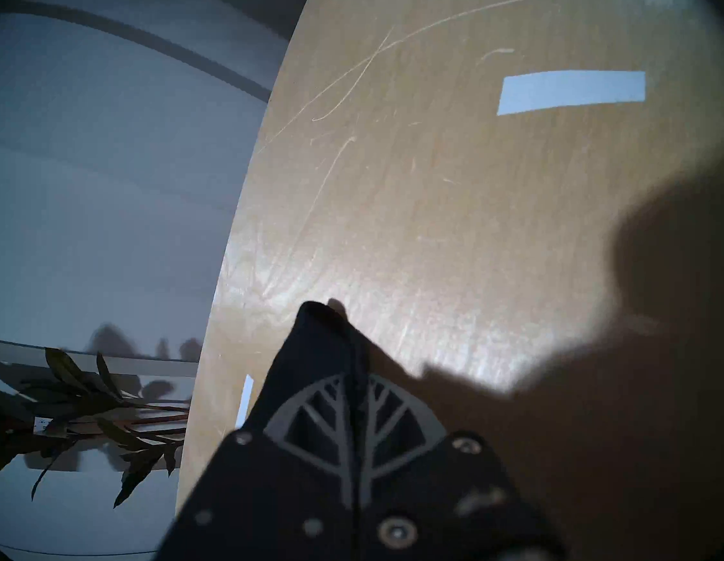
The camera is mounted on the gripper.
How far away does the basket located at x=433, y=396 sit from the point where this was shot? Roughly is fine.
I don't see the basket anywhere in the frame.

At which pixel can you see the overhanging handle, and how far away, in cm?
I'd need a view that shows the overhanging handle, and this one doesn't.

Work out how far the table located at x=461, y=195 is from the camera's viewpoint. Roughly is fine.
Around 10 cm.

